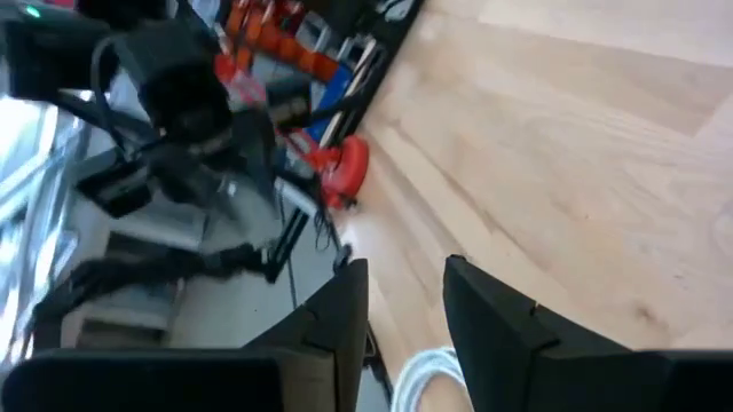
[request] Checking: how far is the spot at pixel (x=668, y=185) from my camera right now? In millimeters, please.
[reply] Roughly 257 mm from the viewpoint.
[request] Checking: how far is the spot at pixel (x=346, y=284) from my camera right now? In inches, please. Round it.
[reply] I'd estimate 3 in.
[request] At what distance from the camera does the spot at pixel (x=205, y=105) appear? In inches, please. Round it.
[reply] The spot at pixel (x=205, y=105) sits about 11 in away.
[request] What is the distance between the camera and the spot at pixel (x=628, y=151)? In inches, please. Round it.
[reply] Estimated at 11 in.
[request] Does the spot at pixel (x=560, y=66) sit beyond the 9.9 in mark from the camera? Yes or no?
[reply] yes
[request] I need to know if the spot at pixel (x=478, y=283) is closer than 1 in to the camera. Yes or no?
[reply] no
